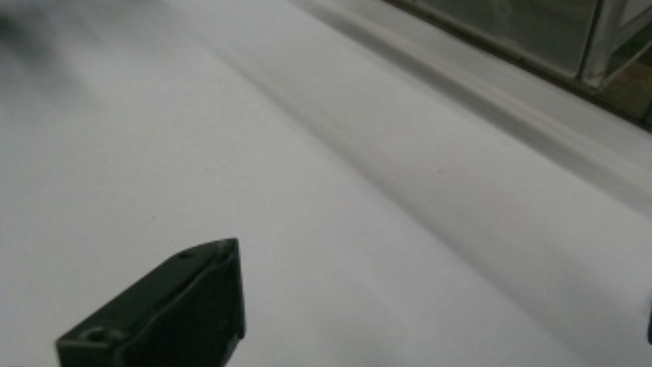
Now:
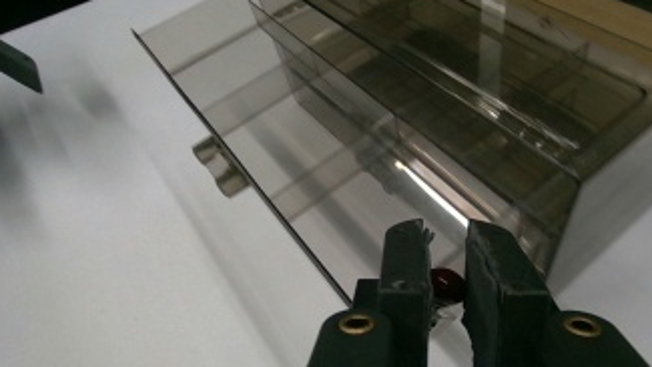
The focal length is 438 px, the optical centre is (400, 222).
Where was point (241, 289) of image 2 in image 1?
[326, 136]
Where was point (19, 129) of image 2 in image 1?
[37, 19]
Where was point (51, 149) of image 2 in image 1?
[78, 34]
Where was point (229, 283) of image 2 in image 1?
[311, 132]
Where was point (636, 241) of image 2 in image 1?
out of view
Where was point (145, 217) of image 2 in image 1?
[201, 84]
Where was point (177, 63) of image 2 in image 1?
out of view
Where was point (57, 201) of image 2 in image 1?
[95, 76]
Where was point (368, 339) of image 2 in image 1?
on the gripper
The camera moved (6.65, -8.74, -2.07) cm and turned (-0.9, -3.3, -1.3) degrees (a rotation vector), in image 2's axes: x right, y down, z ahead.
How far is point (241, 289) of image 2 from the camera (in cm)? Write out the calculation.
Match in image 1: (326, 136)
Lens distortion: small
Without the rotation = (326, 136) rotated by (0.9, 3.3, 1.3) degrees = (354, 128)
Shift in y = 128 − 289 = -161 px
Pixels from centre = 128 − 222 = -94 px
Depth = (focal length × move down − pixels from centre × move ahead) / shift = (438 × (-8.74) − (-94) × (-2.07)) / (-161) = (-3828.12 − 194.58) / (-161) = -4022.7 / (-161) = 25.0 cm
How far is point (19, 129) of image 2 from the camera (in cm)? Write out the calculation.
Match in image 1: (37, 19)
Lens distortion: small
Without the rotation = (37, 19) rotated by (0.9, 3.3, 1.3) degrees = (80, 12)
Shift in y = 12 − 129 = -117 px
Pixels from centre = 12 − 222 = -210 px
Depth = (focal length × move down − pixels from centre × move ahead) / shift = (438 × (-8.74) − (-210) × (-2.07)) / (-117) = (-3828.12 − 434.7) / (-117) = -4262.82 / (-117) = 36.4 cm
